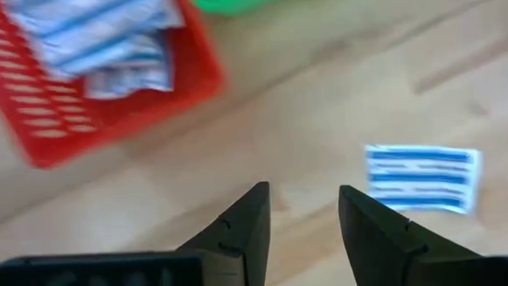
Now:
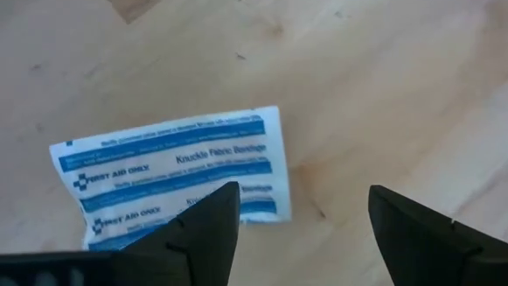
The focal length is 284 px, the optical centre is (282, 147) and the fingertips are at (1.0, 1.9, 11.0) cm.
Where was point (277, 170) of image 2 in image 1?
[470, 184]
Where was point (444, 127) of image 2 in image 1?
out of view
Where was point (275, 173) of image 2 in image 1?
[469, 186]
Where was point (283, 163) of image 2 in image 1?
[475, 181]
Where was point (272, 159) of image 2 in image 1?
[471, 178]
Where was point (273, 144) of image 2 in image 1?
[474, 170]
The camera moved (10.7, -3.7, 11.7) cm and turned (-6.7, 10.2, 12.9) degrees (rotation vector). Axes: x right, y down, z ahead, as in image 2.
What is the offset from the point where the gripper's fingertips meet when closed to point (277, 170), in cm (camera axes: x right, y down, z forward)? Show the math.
Match in image 1: (470, 184)
Lens distortion: small
Corrected for the turn = (470, 184) rotated by (6.7, -10.2, -12.9) degrees = (404, 115)
Disparity in x = 404 - 277 = 127 px
Pixels from centre = 404 - 282 = 122 px
Depth = (focal length * move right - pixels from centre * move ahead) / disparity = (284 * 10.7 - 122 * 11.7) / 127 = (3038.8 - 1427.4) / 127 = 1611.4 / 127 = 12.7 cm
Right of the camera = (x - centre x) * depth / focal length = (277 - 282) * 12.7 / 284 = -0.2 cm
Down from the camera = (y - centre y) * depth / focal length = (170 - 147) * 12.7 / 284 = 1.0 cm
From the fingertips = (right, down, depth) - fingertips = (-0.2, 1.0, 12.7) - (1.0, 1.9, 11.0) = (-1.2, -0.9, 1.7) cm
Is that point where the fingertips would close? no
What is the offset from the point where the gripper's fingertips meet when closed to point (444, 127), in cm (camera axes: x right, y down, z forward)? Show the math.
Match in image 1: out of view, so can't triangulate
Estimated depth: about 15.5 cm
Right of the camera = (x - centre x) * depth / focal length = (444 - 282) * 15.5 / 284 = 8.8 cm
Down from the camera = (y - centre y) * depth / focal length = (127 - 147) * 15.5 / 284 = -1.1 cm
From the fingertips = (right, down, depth) - fingertips = (8.8, -1.1, 15.5) - (1.0, 1.9, 11.0) = (7.8, -3.0, 4.5) cm
Is that point where the fingertips would close? no
